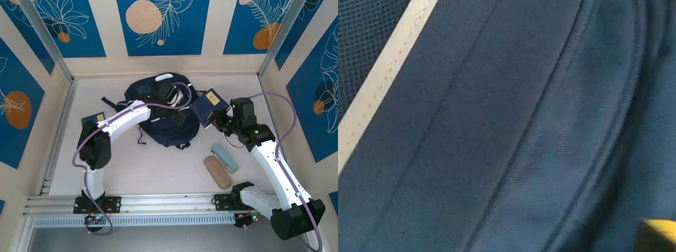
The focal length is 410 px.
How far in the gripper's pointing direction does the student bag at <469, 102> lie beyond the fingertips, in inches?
2.7 inches
